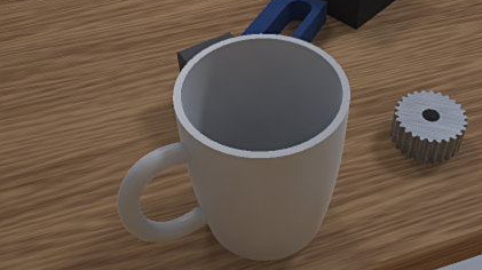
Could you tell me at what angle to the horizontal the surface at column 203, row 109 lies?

roughly 88°

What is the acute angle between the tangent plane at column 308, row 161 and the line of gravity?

roughly 0°

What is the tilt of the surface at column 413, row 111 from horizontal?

roughly 0°

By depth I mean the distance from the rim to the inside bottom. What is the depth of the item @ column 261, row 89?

roughly 9.2 cm

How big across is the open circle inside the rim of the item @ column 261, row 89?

roughly 7.4 cm

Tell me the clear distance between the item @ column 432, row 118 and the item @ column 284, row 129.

roughly 5.6 cm

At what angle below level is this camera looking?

roughly 48°

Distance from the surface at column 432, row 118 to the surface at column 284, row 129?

roughly 9.9 cm

